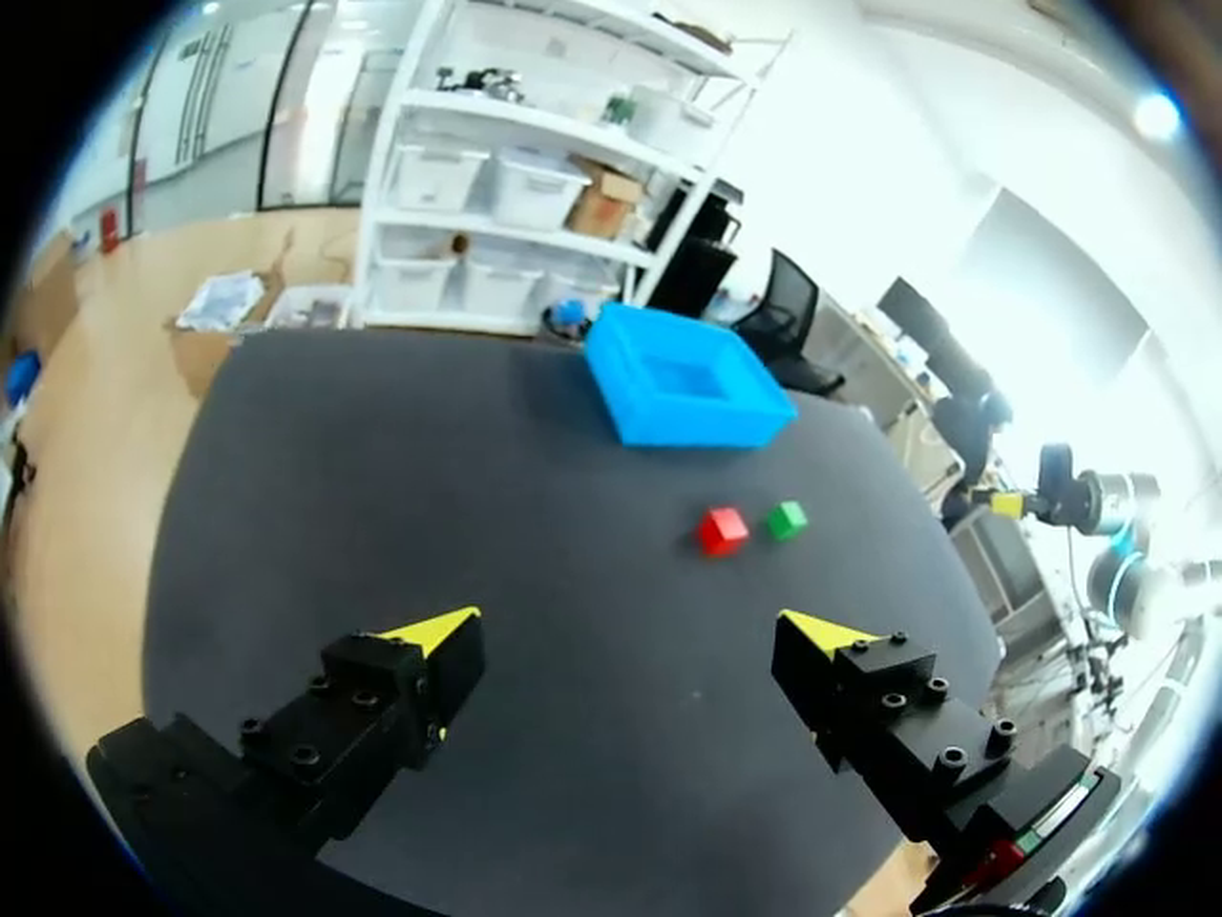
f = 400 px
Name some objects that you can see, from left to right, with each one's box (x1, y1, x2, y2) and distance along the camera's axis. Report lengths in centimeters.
- white storage shelf: [359, 300, 540, 336], 121.2 cm
- clear plastic storage box: [374, 239, 456, 313], 115.9 cm
- white storage shelf: [376, 206, 655, 267], 106.9 cm
- clear plastic storage box: [395, 138, 491, 212], 87.8 cm
- clear plastic storage box: [462, 241, 544, 317], 131.3 cm
- clear plastic storage box: [493, 147, 592, 229], 103.3 cm
- clear plastic storage box: [540, 256, 621, 319], 154.7 cm
- brown cardboard box: [567, 157, 643, 239], 122.9 cm
- blue plastic bin: [586, 304, 796, 447], 51.4 cm
- red cube: [699, 508, 748, 556], 34.4 cm
- black office chair: [733, 250, 846, 397], 167.4 cm
- green cube: [768, 501, 808, 541], 40.0 cm
- black computer monitor: [878, 279, 949, 353], 250.8 cm

